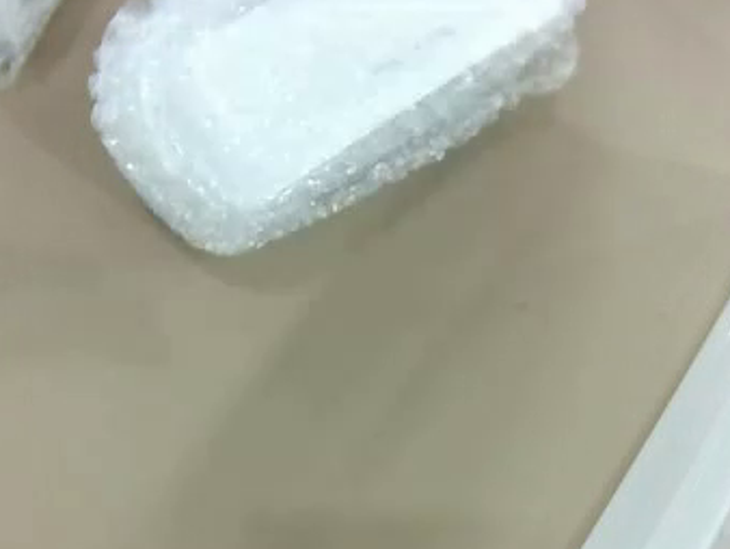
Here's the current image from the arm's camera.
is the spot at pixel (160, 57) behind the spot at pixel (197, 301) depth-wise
no
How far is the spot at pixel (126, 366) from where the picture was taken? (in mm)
255 mm
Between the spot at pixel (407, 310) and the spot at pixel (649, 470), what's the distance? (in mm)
103 mm
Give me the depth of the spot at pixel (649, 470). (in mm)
257 mm
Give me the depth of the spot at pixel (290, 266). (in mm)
275 mm
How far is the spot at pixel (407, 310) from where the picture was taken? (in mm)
278 mm
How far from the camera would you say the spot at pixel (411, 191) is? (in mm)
292 mm
